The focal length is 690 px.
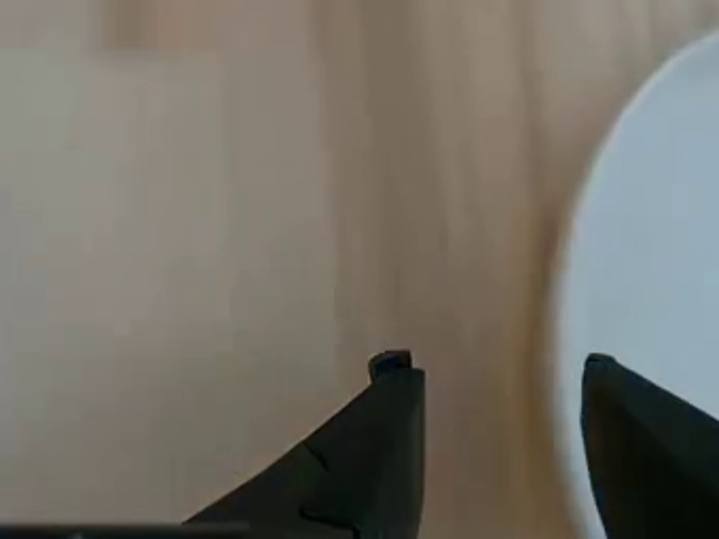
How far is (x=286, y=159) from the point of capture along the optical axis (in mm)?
148

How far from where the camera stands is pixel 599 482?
0.09 meters

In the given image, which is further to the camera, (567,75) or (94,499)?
(567,75)

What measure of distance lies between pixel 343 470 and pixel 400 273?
0.08m

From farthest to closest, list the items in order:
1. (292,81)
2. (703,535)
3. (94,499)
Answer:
(292,81)
(94,499)
(703,535)

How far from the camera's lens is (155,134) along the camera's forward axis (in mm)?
142

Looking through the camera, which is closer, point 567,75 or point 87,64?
point 87,64

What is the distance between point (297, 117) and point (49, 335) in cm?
6.4

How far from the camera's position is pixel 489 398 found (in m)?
0.15

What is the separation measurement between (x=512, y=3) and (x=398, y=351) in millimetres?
93

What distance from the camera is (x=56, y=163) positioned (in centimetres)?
13.6

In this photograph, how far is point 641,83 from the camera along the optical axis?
0.574 ft

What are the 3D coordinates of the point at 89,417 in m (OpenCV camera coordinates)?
(-0.048, 0.027, 0.130)

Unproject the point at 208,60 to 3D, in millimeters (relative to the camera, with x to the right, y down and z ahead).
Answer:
(-31, -44, 147)

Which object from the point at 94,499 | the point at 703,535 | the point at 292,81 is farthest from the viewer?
the point at 292,81

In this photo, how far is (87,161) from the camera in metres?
0.14

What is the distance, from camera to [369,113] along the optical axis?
0.505 feet

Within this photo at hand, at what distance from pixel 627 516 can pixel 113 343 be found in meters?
0.10

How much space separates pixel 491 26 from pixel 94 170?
0.318 ft

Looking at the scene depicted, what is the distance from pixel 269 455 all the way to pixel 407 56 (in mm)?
93

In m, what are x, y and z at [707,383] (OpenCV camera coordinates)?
(0.086, 0.028, 0.160)

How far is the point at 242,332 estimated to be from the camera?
0.457ft

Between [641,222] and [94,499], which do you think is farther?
[641,222]
